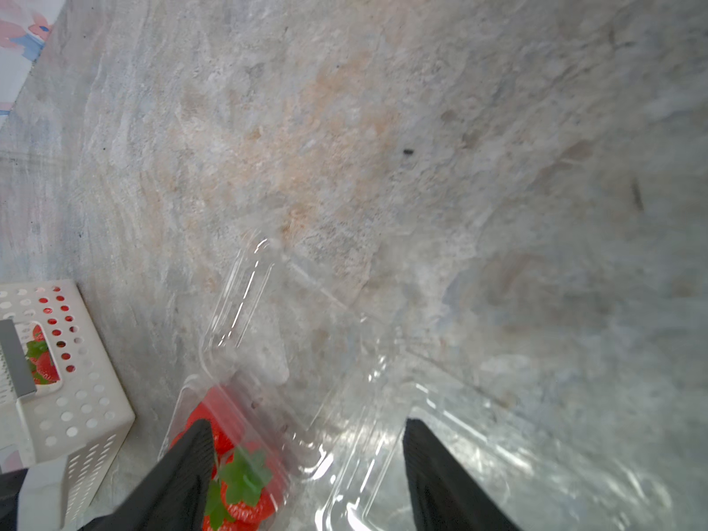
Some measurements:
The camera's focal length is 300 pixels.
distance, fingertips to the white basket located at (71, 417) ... 30.4 cm
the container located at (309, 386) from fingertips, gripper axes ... 0.3 cm left / 5.5 cm down / 7.0 cm forward
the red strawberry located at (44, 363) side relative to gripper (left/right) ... Left
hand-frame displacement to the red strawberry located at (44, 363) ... 26.7 cm left / 12.4 cm down / 15.8 cm forward
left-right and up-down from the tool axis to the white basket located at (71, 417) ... 22.8 cm left / 15.6 cm down
